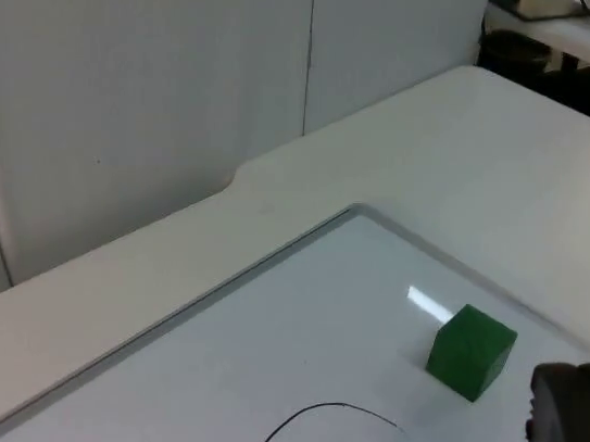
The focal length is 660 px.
Tell me how far into the scene the point at (278,341) sits, measured from the camera.
a) 592mm
b) 1021mm
c) 1760mm
a)

How far apart are the point at (278,341) and the point at (277,377) in real space, point to point?
a) 76mm
b) 39mm
b)

Estimate how far from the lens the point at (426,337) is.
a) 609mm
b) 1259mm
a)

Depth to the point at (277,377), please.
a) 1457mm
b) 561mm
c) 904mm
b)

Give me the depth of the point at (228,193).
a) 1346mm
b) 2370mm
c) 764mm
c)

Which one is less deep in the scene, the point at (226,260) or the point at (240,142)?
a) the point at (226,260)
b) the point at (240,142)
a)

